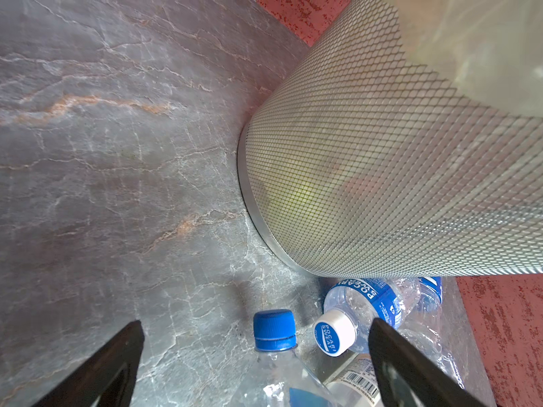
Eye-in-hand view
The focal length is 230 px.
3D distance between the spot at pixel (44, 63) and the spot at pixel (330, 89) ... 19.7 cm.
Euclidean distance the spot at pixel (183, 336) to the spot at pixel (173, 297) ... 2.6 cm.
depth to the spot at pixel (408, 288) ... 28.0 cm.
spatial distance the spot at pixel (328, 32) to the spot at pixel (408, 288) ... 26.4 cm.
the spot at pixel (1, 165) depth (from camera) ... 11.9 cm.
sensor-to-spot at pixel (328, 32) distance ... 17.9 cm.
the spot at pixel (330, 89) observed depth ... 16.0 cm.
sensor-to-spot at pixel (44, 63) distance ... 14.6 cm.
